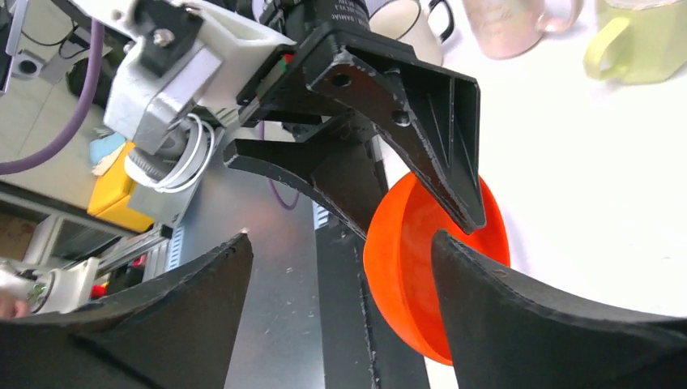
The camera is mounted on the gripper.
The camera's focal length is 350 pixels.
1. Would it be a mistake to say the white mug at (x=399, y=20) is farther from the camera than the yellow-green mug at (x=635, y=54)?
no
2. If a pointer landed on the white mug at (x=399, y=20) when it was meant for the tan mug at (x=511, y=23), which direction would correct it, left or right?
right
3. To increase the gap between the white mug at (x=399, y=20) and the yellow-green mug at (x=635, y=54) by moving only the white mug at (x=399, y=20), do I sweep it right or left in the image?
left
4. To make the centring error on the tan mug at (x=511, y=23) worse, should the camera be rotated right or left?
left
5. If this photo were printed on thin paper and viewed from the printed side, on which side would the yellow-green mug at (x=635, y=54) be: left or right?
right
